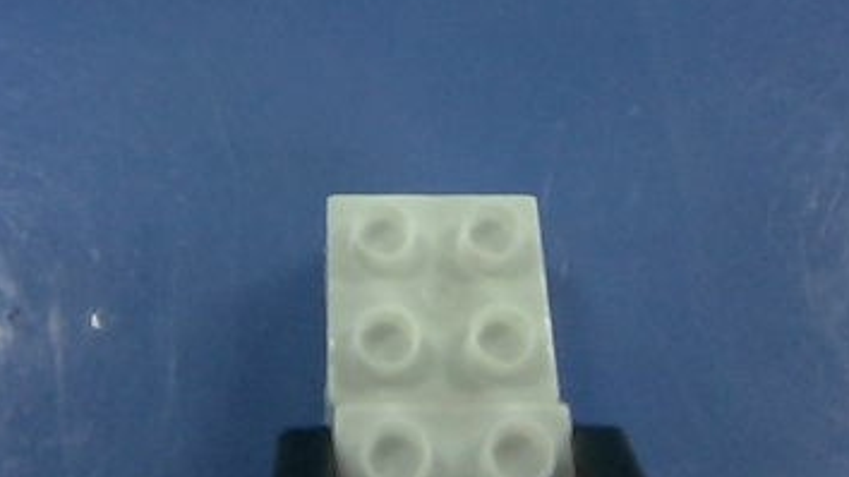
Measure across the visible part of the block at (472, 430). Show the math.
Physical size ≈ 3.2 cm
Edge pixels: (332, 433), (571, 429)
Size in pixels = sqrt((571 - 332)^2 + (433 - 429)^2) = 239 px
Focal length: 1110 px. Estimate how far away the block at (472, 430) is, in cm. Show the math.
Depth = focal length * physical size / size in pixels = 1110 * 3.2 / 239 = 14.9 cm
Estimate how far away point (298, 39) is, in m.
0.21
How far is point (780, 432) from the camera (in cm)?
17.1
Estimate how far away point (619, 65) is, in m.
0.21
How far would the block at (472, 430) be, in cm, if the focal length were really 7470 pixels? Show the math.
Depth = focal length * physical size / size in pixels = 7470 * 3.2 / 239 = 100.0 cm
